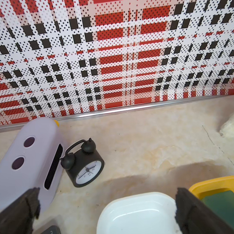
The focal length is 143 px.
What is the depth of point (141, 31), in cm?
37.9
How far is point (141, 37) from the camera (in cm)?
38.9
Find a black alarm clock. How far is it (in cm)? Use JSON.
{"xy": [84, 165], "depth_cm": 31.3}
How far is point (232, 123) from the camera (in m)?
0.404
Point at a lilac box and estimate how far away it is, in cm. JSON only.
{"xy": [27, 163], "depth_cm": 29.4}
